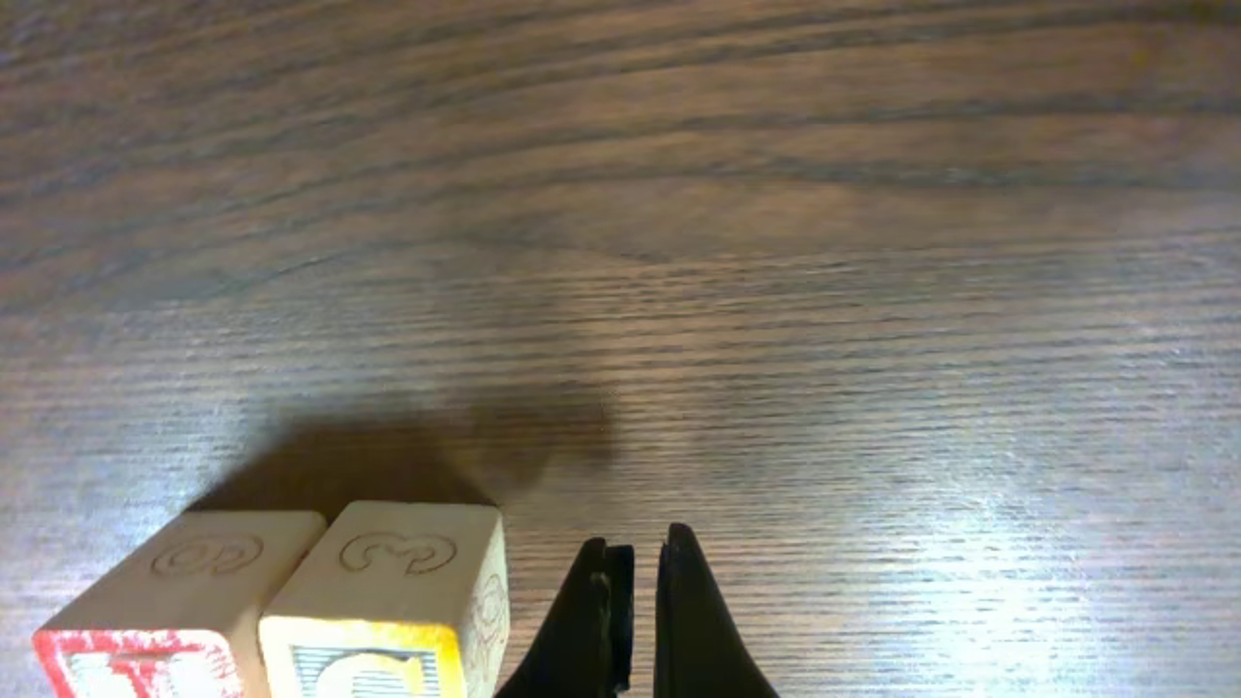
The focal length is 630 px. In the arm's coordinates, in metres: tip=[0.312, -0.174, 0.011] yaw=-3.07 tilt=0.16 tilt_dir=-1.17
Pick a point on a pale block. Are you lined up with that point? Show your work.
Pale block: at (152, 638)
Going straight down, the gripper lands at: (622, 502)
Offset right in the image ~ -0.067 m
Offset up in the image ~ -0.007 m
Image right, in the arm's axes = (cos(yaw), sin(yaw)) = (cos(-3.07), sin(-3.07)) = (-0.997, -0.072)
Image up, in the arm's axes = (-sin(yaw), cos(yaw)) = (0.072, -0.997)
Move = offset right * image right + offset up * image up = -0.067 * (-0.997, -0.072) + (-0.007) * (0.072, -0.997) = (0.066, 0.012) m
Goal = tip + move = (0.312, -0.174) + (0.066, 0.012) = (0.378, -0.162) m
Length of the move = sqrt(0.066**2 + 0.012**2) = 0.067 m
Lined up (within 0.02 m)? 0.067 >= 0.02, so no
